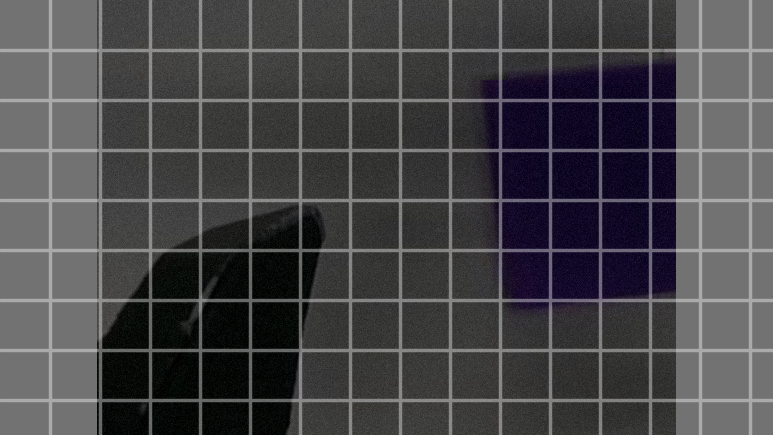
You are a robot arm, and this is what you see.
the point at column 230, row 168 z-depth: 11.7 cm
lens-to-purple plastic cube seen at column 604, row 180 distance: 10.3 cm
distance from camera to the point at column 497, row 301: 11.3 cm
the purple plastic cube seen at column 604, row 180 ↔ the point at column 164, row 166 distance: 6.4 cm
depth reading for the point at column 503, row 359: 11.4 cm
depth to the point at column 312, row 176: 11.6 cm
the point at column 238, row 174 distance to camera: 11.7 cm
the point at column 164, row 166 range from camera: 11.8 cm
